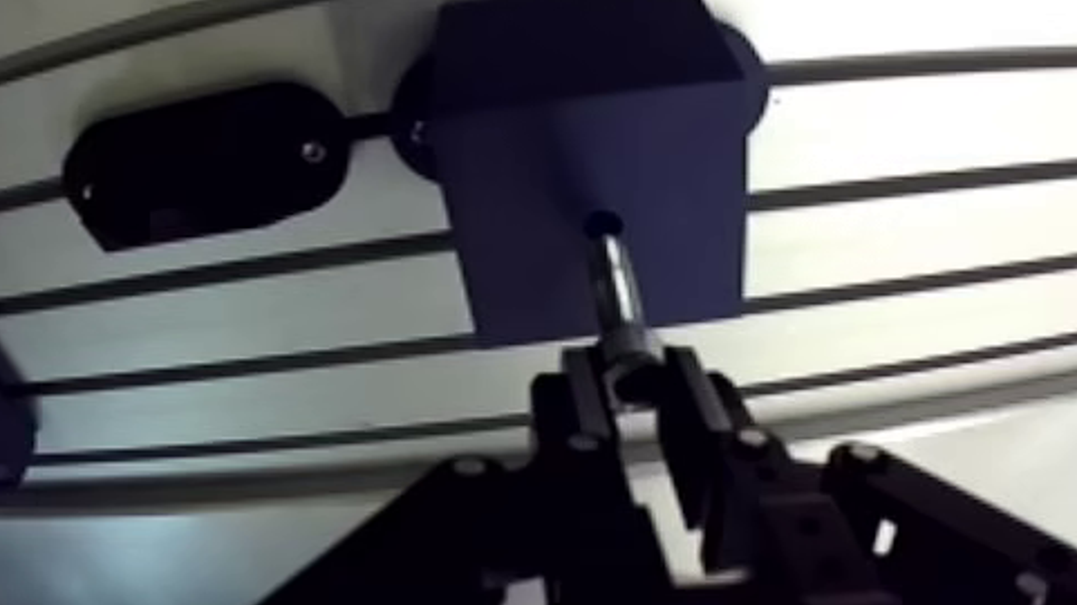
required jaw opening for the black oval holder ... 5 cm
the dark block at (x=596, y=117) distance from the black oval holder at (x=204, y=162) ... 14 cm
